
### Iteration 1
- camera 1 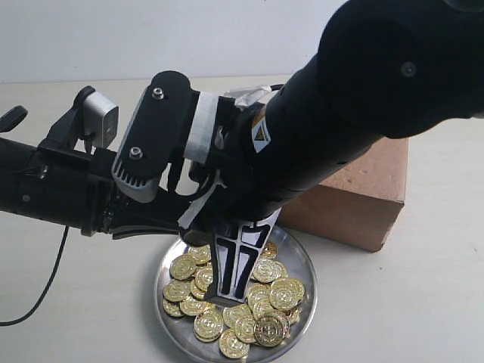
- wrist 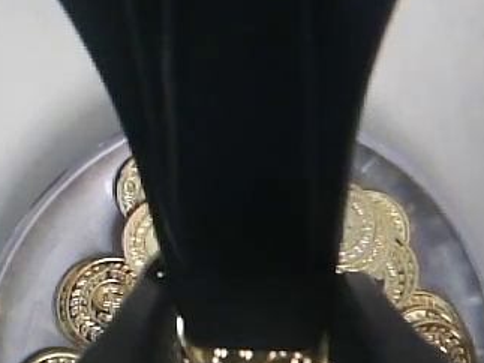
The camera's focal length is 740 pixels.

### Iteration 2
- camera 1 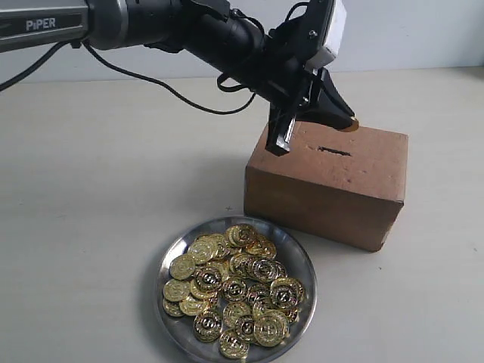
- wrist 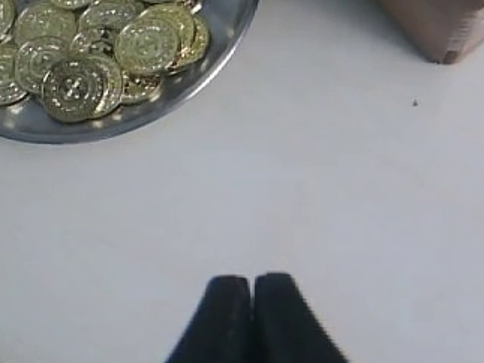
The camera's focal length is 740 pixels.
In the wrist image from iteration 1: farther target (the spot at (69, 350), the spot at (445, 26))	spot at (445, 26)
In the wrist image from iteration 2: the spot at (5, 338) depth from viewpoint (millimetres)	356
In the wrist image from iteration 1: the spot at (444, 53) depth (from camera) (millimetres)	320
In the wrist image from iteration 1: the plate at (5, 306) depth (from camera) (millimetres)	274
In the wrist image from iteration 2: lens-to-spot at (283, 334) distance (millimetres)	97
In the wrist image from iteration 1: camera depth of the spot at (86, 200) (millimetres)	283
